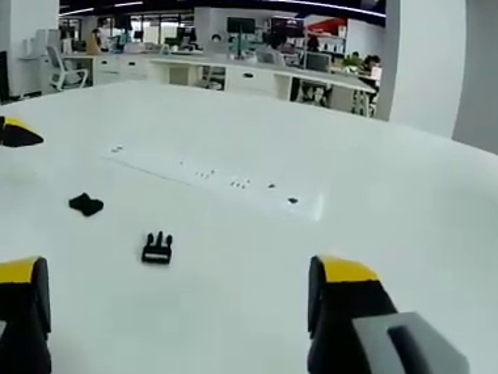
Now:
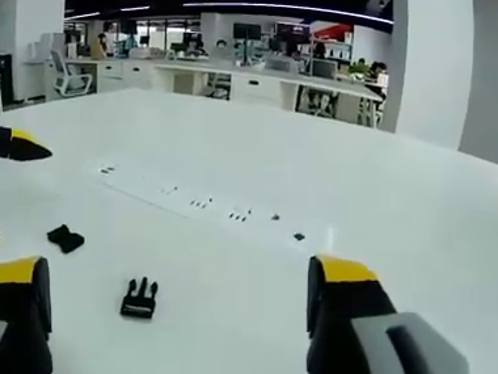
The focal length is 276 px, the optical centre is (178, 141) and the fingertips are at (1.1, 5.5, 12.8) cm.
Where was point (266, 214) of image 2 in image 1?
[263, 183]
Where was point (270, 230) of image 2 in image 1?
[268, 196]
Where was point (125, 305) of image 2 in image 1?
[144, 253]
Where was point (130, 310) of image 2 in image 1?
[149, 257]
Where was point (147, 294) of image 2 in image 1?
[163, 244]
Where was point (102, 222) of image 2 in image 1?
[118, 191]
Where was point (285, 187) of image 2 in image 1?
[281, 163]
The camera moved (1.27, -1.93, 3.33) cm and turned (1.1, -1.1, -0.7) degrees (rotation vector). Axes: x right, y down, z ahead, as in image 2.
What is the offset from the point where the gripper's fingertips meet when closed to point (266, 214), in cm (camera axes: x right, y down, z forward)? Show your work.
Match in image 1: (263, 183)
Lens distortion: too large to triangulate
Depth ≈ 25.9 cm
Right of the camera ≈ 8.8 cm
Down from the camera ≈ 7.3 cm
Offset = (right, down, depth) − fingertips = (8.8, 7.3, 25.9) − (1.1, 5.5, 12.8) = (7.7, 1.8, 13.1) cm
Would closing now pinch that exact spot? no
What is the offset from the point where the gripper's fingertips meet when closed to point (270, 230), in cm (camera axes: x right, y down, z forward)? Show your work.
Match in image 1: (268, 196)
Lens distortion: too large to triangulate
Depth ≈ 23.3 cm
Right of the camera ≈ 8.4 cm
Down from the camera ≈ 8.1 cm
Offset = (right, down, depth) − fingertips = (8.4, 8.1, 23.3) − (1.1, 5.5, 12.8) = (7.3, 2.6, 10.5) cm
Would closing now pinch that exact spot? no
